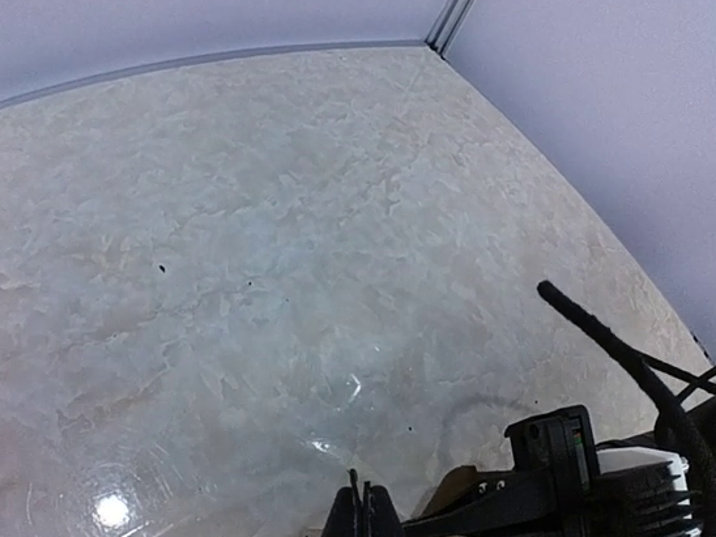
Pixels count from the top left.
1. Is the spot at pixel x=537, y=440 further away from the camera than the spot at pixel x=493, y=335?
no
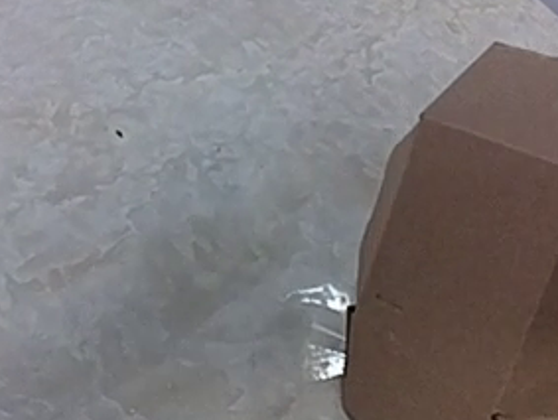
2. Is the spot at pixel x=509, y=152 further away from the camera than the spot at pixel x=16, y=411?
no
